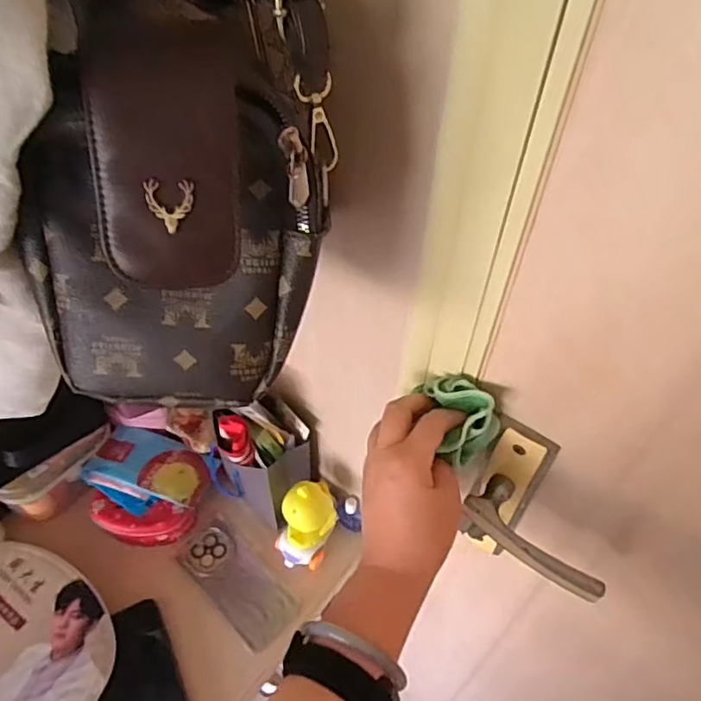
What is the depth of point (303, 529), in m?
0.639
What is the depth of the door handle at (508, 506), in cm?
44.7
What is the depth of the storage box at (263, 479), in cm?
68.3
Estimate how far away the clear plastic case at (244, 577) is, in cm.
68.1
